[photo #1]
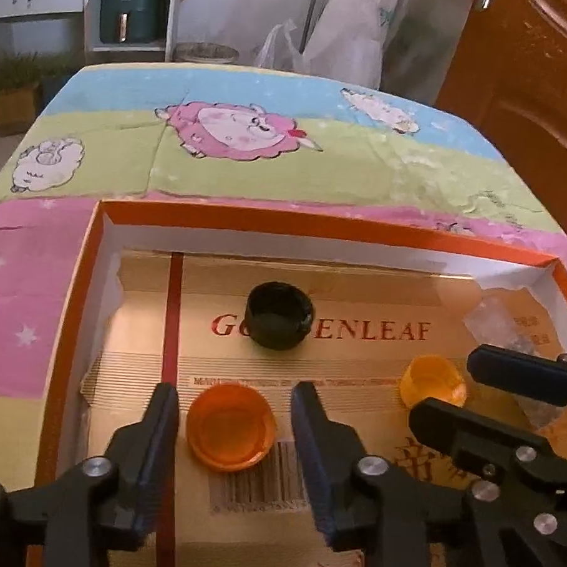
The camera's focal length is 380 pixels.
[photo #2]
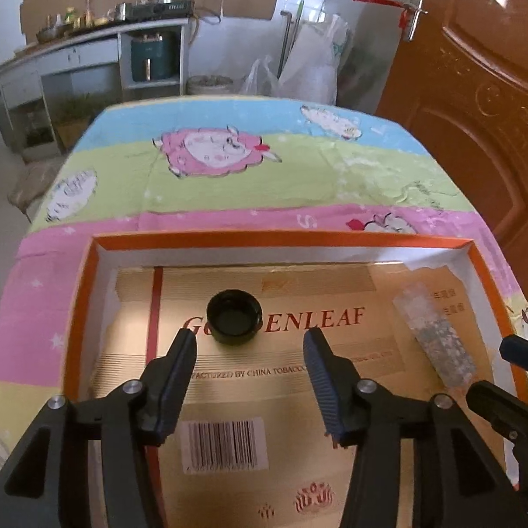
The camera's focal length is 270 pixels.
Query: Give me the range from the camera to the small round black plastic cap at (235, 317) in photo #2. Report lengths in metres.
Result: About 0.149 m.
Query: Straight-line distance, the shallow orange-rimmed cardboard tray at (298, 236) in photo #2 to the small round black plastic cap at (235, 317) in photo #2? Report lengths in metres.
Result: About 0.061 m.
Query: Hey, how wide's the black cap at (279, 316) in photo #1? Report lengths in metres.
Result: About 0.030 m.
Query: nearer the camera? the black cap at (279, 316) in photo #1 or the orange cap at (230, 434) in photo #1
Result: The orange cap.
